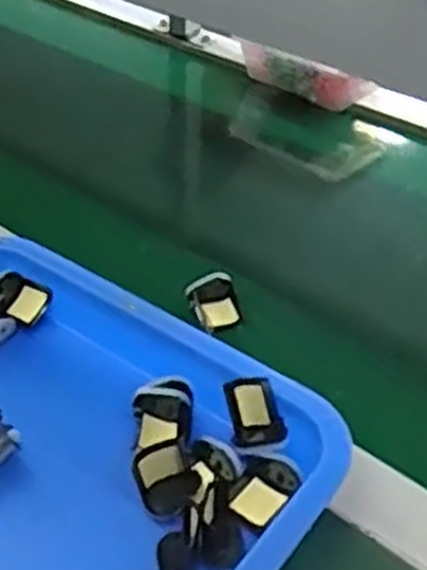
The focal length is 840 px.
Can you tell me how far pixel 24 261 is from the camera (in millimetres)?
640

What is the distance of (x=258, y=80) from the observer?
0.964m

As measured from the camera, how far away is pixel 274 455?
52.1cm

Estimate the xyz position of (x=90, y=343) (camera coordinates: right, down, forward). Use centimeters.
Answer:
(-9.4, 4.4, 65.3)

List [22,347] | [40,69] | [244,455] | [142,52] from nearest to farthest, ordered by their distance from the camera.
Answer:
[244,455] → [22,347] → [40,69] → [142,52]

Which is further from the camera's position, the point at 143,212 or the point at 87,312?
the point at 143,212

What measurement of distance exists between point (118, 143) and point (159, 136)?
58 millimetres

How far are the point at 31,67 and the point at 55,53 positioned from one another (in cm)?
3.5

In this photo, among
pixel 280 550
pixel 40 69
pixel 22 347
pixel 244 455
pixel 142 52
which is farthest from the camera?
pixel 142 52

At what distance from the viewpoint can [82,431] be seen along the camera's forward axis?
25.62 inches

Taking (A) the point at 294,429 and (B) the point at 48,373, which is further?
(B) the point at 48,373

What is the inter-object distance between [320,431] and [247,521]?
0.215 feet

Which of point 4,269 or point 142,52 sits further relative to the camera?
point 142,52

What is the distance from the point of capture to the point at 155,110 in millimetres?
1128

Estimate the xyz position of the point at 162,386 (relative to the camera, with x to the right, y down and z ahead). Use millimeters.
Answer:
(-33, 65, 555)

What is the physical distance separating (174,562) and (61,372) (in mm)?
213

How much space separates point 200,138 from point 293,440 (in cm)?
67.6

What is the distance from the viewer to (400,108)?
92.7cm

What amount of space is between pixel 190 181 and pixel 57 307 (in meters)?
0.557

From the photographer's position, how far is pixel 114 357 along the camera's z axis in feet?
2.175

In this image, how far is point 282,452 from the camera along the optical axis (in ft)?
1.714

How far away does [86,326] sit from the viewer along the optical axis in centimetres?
65.0

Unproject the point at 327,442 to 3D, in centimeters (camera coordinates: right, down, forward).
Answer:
(6.5, 8.9, 49.9)
